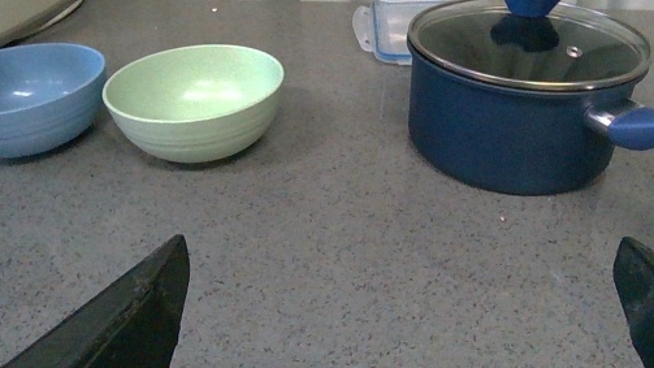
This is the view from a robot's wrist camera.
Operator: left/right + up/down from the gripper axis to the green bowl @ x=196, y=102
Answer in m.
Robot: 0.139 meters left and 0.129 meters down
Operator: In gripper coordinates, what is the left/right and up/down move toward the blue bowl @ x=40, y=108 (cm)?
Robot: 22.6 centimeters left and 9.7 centimeters down
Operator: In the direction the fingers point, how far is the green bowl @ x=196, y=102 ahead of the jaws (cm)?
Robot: 32.1 centimeters
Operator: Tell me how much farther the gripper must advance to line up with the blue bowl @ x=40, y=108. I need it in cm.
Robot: 24.6 centimeters
